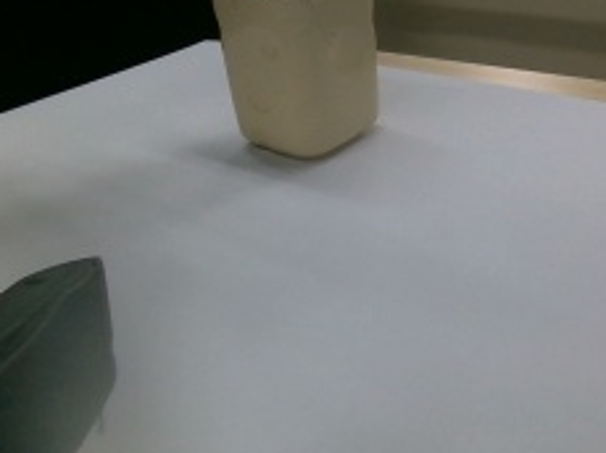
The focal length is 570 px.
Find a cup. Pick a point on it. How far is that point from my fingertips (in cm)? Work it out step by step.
Where the fingertips would meet: at (378, 272), depth ≈ 11.2 cm
Cup: at (299, 59), depth ≈ 33.6 cm
Forward = object depth − fingertip depth = 33.6 − 11.2 = 22.4 cm
Right of the fingertips ≈ -2.9 cm
Down from the fingertips ≈ -11.2 cm
Straight-line distance = √(forward² + right² + down²) = √(22.4² + (-2.9)² + (-11.2)²) = 25.2 cm
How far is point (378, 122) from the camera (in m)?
0.423
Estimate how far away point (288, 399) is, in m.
0.213
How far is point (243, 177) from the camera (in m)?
0.371
